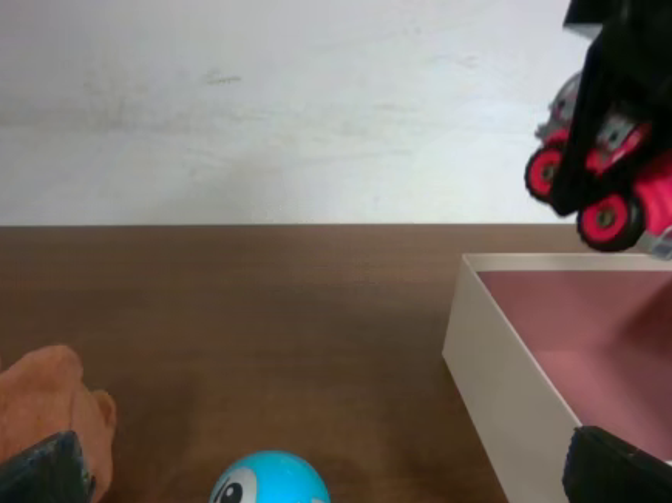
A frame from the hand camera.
Question: From the jaws, how far left or right is the blue ball at pixel (x=271, y=499)?
A) 26 millimetres to the left B) 26 millimetres to the right
Answer: A

Question: I need the approach-axis distance from the fingertips to the blue ball at pixel (x=271, y=499).
A) 332 millimetres B) 84 millimetres C) 167 millimetres D) 659 millimetres
Answer: B

